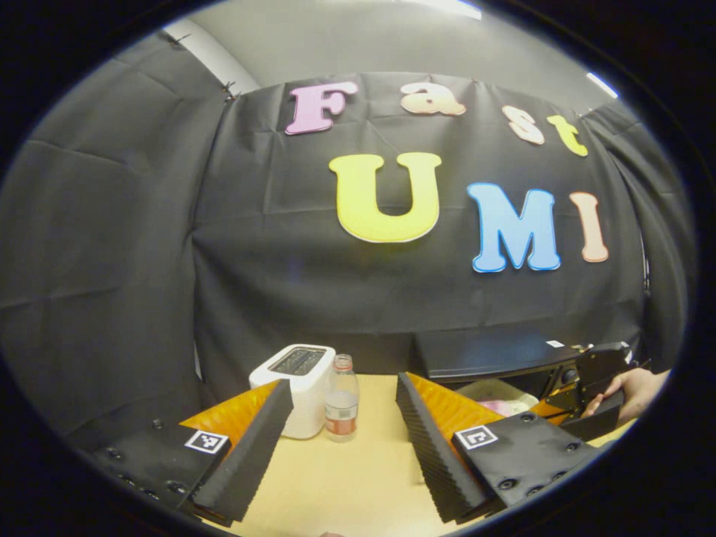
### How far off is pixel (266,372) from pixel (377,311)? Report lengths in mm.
393 mm

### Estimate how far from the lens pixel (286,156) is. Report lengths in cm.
73.9 cm

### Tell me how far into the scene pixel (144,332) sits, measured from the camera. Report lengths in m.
0.435 m

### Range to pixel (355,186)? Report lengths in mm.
710 mm

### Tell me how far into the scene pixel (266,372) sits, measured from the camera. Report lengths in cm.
39.4 cm

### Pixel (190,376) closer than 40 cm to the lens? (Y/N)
N

